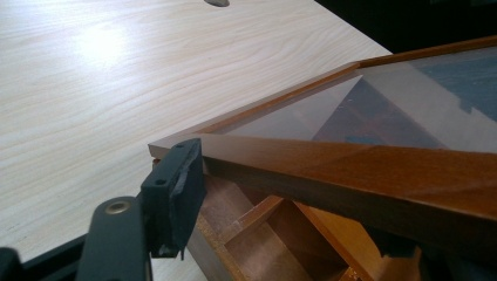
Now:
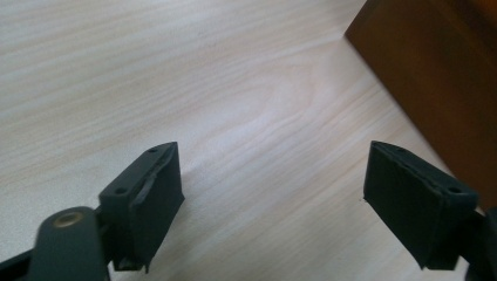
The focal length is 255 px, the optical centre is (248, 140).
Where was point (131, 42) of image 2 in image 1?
out of view
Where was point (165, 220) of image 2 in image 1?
on the gripper
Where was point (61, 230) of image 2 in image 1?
on the gripper
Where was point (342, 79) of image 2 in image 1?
hidden
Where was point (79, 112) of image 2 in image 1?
out of view
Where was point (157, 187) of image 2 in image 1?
on the gripper
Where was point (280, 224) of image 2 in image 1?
out of view
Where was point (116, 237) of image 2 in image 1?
on the gripper
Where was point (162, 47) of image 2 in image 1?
out of view
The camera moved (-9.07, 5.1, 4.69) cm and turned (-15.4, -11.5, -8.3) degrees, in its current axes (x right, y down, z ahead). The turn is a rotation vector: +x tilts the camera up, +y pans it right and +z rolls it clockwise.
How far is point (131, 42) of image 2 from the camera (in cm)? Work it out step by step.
Match in image 1: out of view, so can't triangulate
Depth by eye ≈ 14.1 cm
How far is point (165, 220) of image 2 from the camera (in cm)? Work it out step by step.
Match in image 1: it moves with the camera, so can't triangulate
Depth by eye ≈ 7.9 cm
